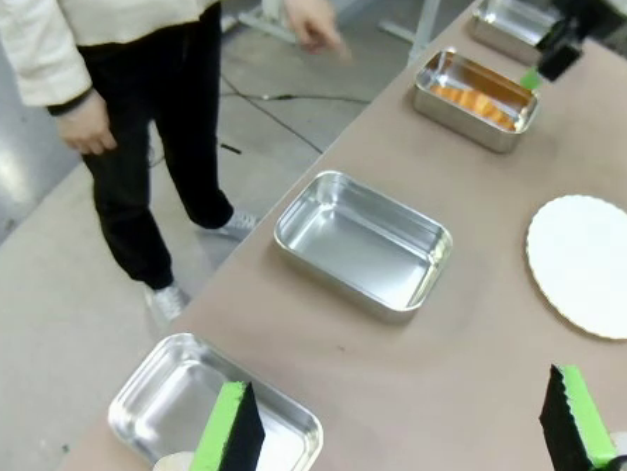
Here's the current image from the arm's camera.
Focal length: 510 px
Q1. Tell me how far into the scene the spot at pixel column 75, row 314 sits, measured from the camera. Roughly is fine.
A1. Maybe 1513 mm.

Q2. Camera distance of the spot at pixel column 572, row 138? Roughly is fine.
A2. Its depth is about 755 mm.

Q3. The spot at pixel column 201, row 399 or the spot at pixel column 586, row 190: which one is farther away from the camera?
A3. The spot at pixel column 586, row 190, it's more distant.

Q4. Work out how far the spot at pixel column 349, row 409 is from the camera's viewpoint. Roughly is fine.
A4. 506 mm or so.

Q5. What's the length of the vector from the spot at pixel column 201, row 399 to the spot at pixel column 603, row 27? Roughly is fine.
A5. Roughly 605 mm.

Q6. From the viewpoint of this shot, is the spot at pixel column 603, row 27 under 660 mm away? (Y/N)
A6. Y

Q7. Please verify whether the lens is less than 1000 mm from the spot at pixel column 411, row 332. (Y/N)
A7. Y

